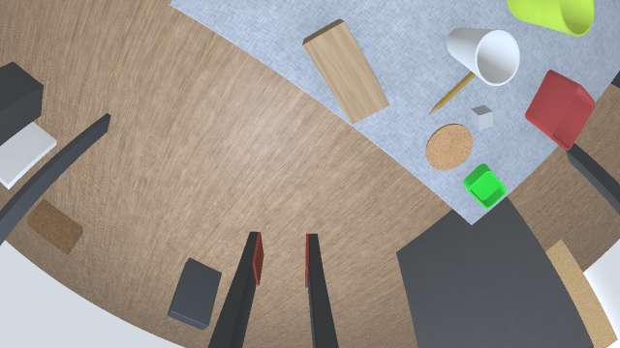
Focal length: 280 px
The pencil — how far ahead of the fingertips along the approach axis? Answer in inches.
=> About 10.9 inches along the axis.
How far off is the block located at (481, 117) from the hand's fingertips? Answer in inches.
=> The fingertips are 15.0 inches from the block located at (481, 117).
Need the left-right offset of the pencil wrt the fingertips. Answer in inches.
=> Approximately 8.9 inches to the right.
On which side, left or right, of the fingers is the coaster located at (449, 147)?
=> Right, I think.
